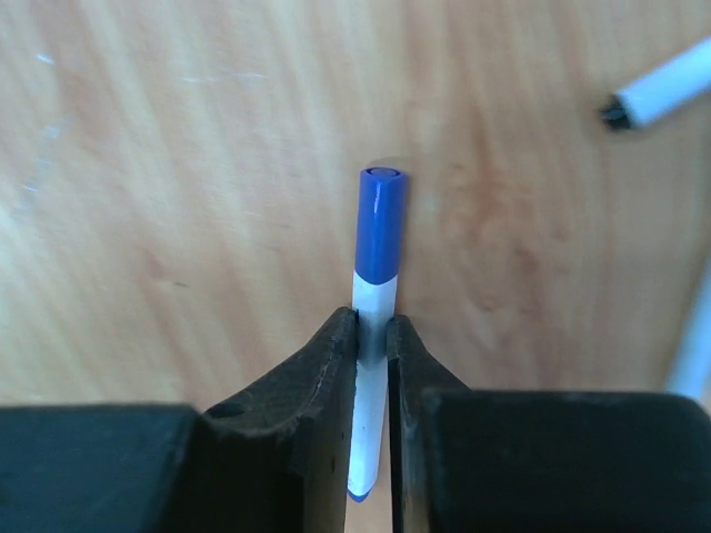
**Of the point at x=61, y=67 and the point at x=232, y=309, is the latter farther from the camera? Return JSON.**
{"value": true}

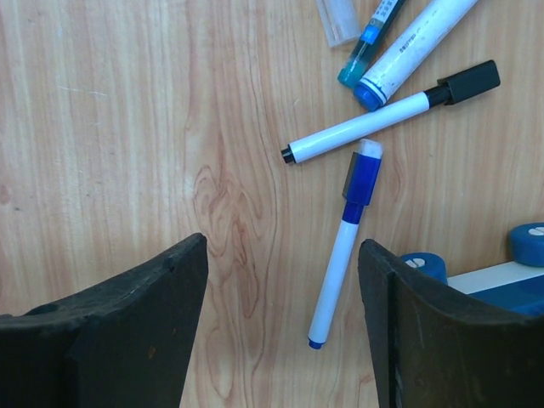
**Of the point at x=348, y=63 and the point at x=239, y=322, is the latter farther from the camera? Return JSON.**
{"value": true}

